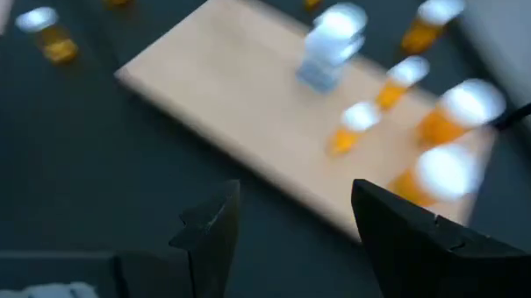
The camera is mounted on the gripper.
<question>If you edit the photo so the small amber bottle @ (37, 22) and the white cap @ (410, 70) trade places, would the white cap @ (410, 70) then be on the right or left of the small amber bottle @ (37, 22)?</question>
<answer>Left</answer>
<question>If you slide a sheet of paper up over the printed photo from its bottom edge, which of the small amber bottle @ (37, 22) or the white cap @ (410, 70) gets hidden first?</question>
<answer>The white cap</answer>
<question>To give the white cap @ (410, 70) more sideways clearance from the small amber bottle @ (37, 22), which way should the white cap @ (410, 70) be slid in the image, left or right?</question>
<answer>Right</answer>
